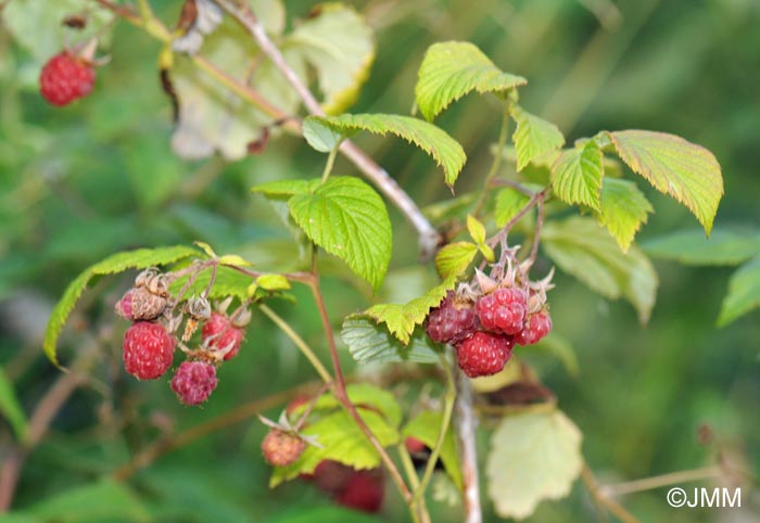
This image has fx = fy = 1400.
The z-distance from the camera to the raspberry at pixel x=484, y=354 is 0.382m.
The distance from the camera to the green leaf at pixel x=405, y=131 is 0.378m.
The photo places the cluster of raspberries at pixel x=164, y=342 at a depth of 0.388m.
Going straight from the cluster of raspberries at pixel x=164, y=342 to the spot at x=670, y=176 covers 0.146m.
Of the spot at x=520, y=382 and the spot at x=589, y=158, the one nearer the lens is the spot at x=589, y=158.
